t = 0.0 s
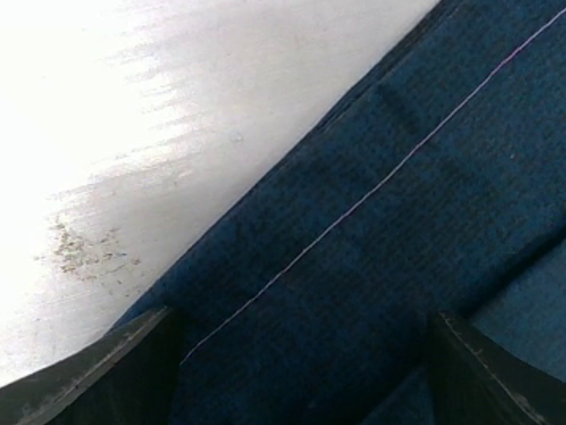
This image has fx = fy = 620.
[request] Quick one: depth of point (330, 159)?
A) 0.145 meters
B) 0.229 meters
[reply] A
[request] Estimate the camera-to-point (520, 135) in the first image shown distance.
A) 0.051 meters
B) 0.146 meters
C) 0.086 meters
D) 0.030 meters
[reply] B
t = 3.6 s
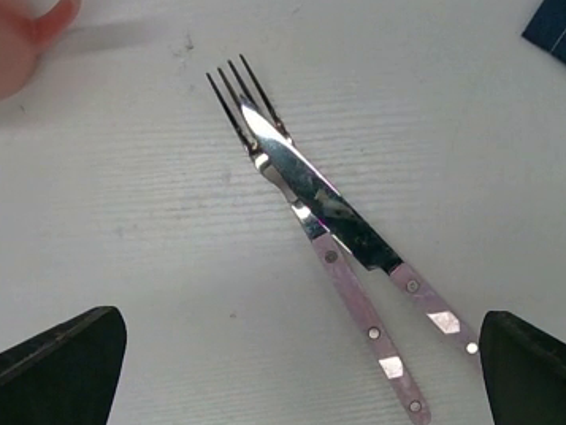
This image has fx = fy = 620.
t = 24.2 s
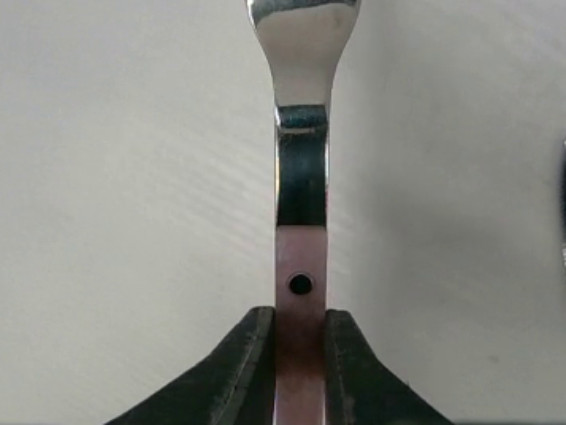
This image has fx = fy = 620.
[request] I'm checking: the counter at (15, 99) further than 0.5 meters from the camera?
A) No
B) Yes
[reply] A
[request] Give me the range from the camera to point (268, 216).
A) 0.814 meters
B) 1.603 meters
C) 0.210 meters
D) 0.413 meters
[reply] C
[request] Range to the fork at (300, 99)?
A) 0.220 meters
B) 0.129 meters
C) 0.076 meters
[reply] B
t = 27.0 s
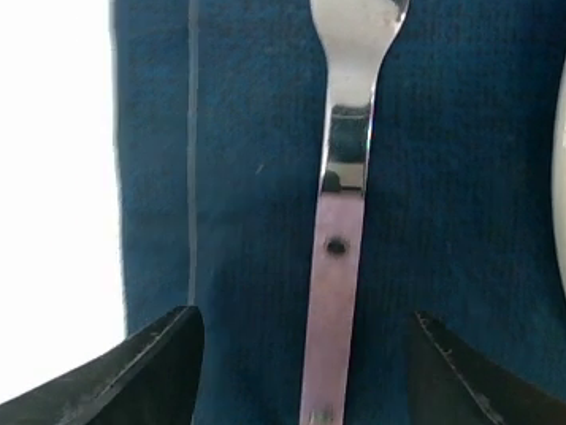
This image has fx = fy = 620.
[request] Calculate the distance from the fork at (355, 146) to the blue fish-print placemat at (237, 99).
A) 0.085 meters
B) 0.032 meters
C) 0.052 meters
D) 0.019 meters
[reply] B
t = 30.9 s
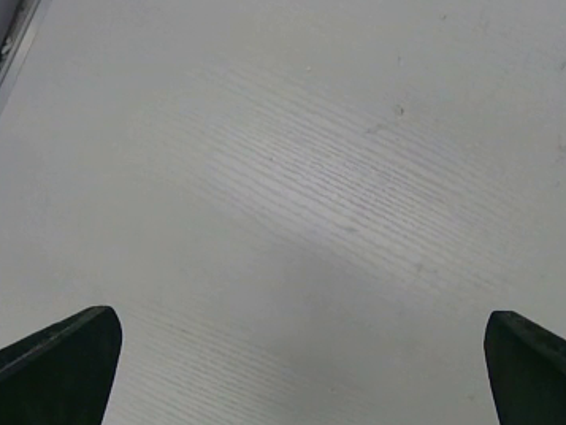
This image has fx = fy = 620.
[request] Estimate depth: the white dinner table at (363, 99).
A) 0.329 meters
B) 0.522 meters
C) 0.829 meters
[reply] A
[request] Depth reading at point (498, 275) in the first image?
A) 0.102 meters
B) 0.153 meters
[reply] B
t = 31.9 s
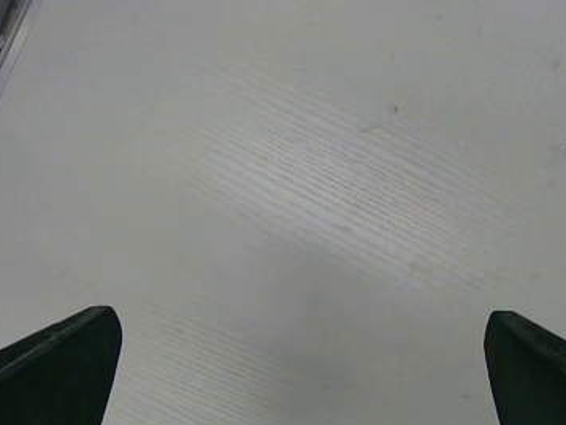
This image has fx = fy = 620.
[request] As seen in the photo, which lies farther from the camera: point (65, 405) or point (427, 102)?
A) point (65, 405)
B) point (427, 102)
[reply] B
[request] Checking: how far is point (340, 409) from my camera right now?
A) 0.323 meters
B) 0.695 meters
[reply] A
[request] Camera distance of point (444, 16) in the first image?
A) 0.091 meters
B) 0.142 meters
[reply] B
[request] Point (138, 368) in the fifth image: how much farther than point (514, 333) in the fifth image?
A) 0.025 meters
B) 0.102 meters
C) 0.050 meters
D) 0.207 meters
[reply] D
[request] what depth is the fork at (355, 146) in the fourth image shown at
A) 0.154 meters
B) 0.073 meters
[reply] A
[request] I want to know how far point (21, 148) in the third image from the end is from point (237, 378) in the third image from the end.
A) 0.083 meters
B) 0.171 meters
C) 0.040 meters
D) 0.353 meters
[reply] A
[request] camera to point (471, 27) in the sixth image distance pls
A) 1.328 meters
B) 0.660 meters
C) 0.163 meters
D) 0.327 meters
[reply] D
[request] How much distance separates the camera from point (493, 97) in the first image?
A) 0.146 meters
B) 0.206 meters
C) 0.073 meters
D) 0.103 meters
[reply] A
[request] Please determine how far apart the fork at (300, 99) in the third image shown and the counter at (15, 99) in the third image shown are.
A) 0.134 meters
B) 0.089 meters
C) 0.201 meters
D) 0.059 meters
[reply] A
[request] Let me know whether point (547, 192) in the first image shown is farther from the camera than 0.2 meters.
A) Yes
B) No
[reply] B
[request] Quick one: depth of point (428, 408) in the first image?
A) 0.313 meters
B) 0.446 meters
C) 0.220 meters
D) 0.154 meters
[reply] D
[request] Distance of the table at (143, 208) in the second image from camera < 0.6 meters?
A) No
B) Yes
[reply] B
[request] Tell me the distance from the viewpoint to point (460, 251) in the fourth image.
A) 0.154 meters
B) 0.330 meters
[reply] A
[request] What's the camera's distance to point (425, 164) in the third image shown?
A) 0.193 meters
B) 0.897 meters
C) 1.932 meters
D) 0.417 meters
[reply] A
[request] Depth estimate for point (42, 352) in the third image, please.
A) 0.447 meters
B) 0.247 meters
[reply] B
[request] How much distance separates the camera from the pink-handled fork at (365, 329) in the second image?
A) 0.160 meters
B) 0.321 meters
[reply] B
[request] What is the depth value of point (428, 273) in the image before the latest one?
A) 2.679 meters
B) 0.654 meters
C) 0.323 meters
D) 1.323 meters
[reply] C
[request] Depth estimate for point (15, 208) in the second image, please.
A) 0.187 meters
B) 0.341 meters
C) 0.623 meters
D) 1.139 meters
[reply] B
